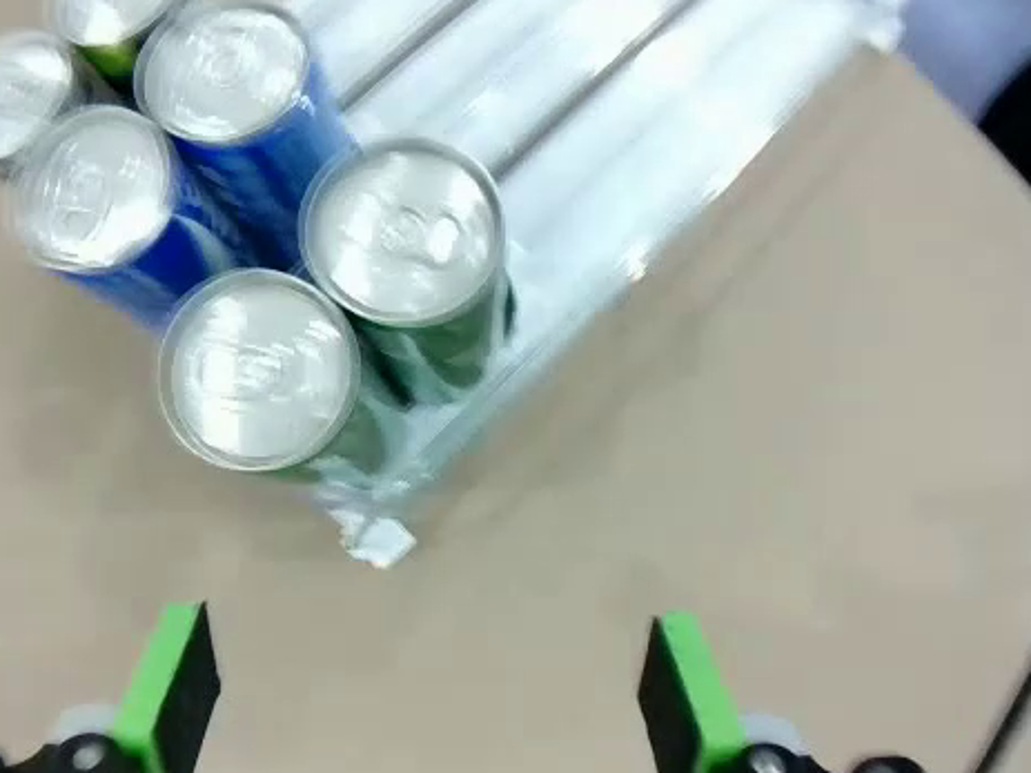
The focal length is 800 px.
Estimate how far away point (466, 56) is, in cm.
35.7
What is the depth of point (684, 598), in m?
0.319
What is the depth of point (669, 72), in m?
0.346
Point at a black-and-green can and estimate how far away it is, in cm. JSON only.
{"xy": [404, 228], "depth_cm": 20.5}
